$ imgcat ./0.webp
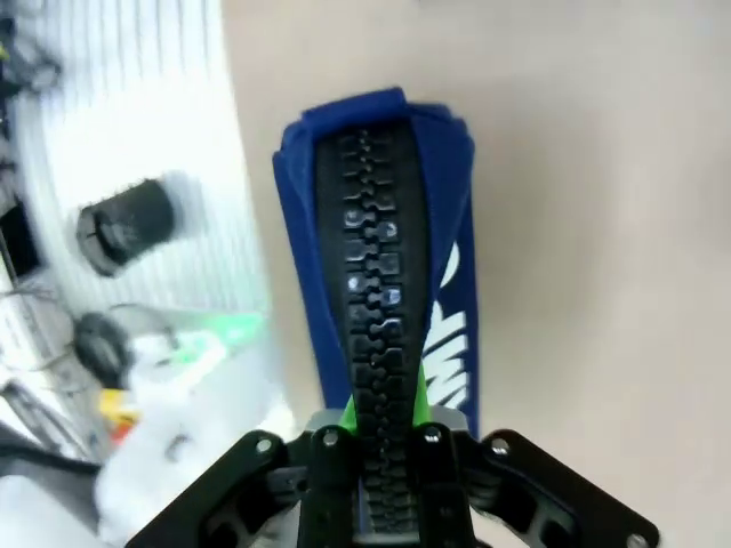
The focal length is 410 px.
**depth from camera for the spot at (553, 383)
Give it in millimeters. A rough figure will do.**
255

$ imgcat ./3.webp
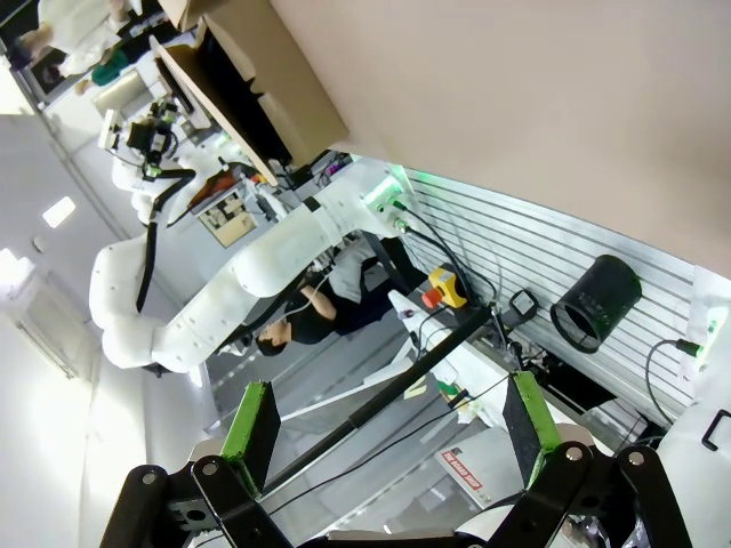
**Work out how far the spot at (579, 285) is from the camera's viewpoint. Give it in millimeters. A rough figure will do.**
469

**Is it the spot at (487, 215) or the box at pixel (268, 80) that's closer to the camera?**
box at pixel (268, 80)

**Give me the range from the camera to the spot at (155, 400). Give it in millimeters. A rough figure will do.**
3054

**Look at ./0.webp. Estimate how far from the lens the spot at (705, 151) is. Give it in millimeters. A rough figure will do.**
167

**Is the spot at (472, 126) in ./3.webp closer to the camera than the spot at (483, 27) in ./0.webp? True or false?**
False.

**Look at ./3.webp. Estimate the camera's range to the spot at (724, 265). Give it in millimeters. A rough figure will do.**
175

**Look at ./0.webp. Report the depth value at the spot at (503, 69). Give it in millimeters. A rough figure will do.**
182

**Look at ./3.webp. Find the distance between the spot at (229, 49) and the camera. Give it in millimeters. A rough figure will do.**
450

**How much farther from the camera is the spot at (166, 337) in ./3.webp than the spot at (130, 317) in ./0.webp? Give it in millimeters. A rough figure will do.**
291

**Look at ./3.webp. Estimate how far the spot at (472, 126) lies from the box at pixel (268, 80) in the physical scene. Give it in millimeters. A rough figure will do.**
293

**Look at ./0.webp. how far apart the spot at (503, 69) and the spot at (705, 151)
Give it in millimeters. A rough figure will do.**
125

